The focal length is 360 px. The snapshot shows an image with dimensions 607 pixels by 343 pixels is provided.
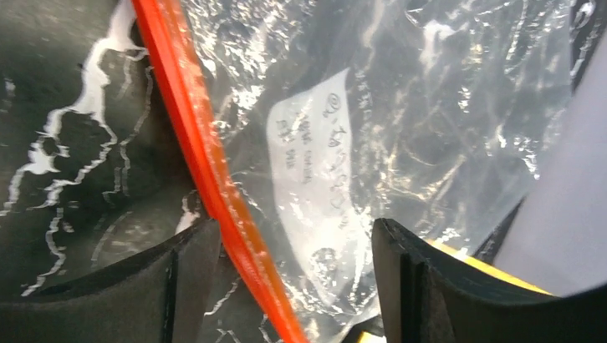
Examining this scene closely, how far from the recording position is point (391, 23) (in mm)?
222

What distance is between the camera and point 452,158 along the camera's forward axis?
29.2cm

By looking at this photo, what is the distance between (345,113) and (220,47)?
75mm

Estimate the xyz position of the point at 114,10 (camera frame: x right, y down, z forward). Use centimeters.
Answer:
(-7.3, -6.2, 14.3)

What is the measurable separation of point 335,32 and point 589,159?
374mm

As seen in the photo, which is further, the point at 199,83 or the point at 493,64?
the point at 493,64

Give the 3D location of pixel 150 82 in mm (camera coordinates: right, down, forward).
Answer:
(-65, -38, 156)

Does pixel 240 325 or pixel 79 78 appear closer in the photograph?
pixel 79 78

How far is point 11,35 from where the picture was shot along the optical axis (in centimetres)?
12.9

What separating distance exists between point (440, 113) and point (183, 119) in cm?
20.0

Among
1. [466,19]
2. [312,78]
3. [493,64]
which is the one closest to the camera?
[312,78]

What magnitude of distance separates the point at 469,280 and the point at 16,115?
0.519ft

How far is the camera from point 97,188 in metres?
0.154

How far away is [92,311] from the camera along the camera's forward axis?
0.062 metres

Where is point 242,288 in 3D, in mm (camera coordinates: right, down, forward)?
(-35, 67, 208)

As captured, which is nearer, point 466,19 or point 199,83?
point 199,83

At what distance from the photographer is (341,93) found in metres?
0.193

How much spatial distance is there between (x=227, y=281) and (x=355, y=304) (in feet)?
0.278

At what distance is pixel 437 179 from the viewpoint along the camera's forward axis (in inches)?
11.33

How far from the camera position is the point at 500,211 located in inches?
14.19

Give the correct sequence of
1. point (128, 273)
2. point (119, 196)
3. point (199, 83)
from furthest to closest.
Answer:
point (119, 196), point (199, 83), point (128, 273)

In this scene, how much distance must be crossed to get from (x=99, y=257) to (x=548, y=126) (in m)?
0.420

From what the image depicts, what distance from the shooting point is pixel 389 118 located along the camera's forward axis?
9.48 inches
